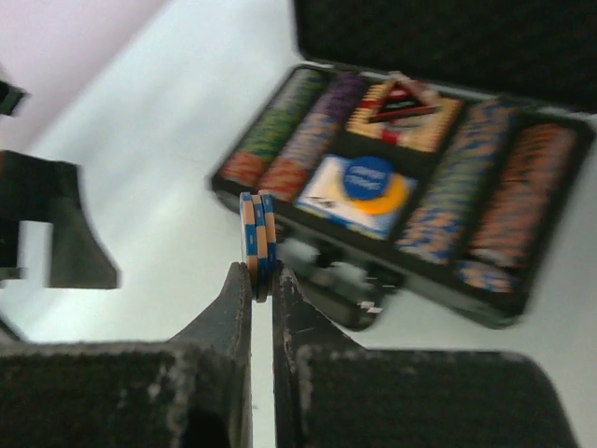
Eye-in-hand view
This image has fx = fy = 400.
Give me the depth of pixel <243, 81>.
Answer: 0.600 m
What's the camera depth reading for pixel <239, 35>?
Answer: 0.663 m
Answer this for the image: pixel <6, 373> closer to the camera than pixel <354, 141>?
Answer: Yes
